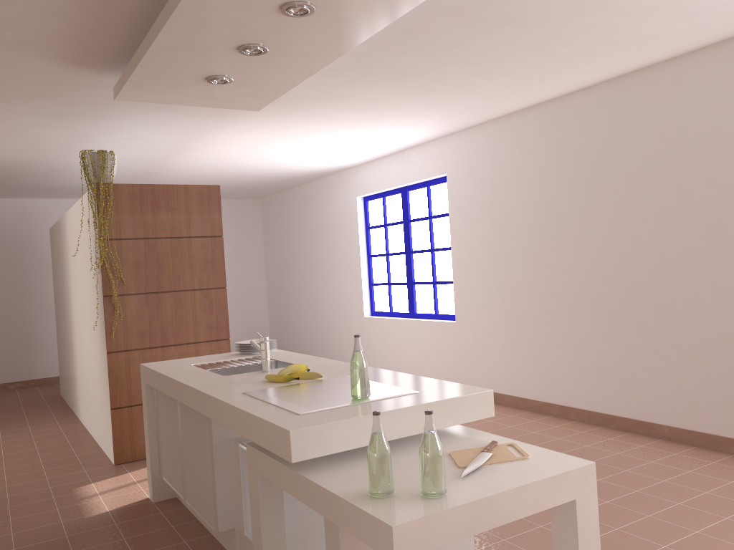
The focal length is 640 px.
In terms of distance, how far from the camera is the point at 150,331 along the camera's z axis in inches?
183

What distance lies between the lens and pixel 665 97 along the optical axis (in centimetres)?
413

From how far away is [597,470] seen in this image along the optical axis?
12.3ft

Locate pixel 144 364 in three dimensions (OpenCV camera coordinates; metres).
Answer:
(-1.31, 0.53, 3.74)

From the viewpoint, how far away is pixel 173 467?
3.39 meters

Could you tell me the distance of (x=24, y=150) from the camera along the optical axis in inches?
218

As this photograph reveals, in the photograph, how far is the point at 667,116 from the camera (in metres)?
4.13

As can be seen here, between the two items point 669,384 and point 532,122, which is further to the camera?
point 532,122

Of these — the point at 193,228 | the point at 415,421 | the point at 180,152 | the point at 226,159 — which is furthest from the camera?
the point at 226,159

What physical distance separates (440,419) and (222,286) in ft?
10.1

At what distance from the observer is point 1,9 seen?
276cm

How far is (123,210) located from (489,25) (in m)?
2.82

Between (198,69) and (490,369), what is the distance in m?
3.68

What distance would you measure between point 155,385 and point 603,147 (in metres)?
3.41

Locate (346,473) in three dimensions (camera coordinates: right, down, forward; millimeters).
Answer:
(-63, 615, 1964)

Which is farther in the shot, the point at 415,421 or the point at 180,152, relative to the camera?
the point at 180,152

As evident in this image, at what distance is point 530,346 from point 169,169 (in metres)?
4.25

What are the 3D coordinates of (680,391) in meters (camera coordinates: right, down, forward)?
(2.05, 0.76, 4.17)

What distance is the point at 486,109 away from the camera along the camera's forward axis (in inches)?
202

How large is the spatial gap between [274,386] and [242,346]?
1.25m

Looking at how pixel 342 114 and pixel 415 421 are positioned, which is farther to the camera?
pixel 342 114

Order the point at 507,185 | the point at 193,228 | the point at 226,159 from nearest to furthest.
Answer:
the point at 193,228 → the point at 507,185 → the point at 226,159

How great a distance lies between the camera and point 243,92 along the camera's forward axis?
373 centimetres
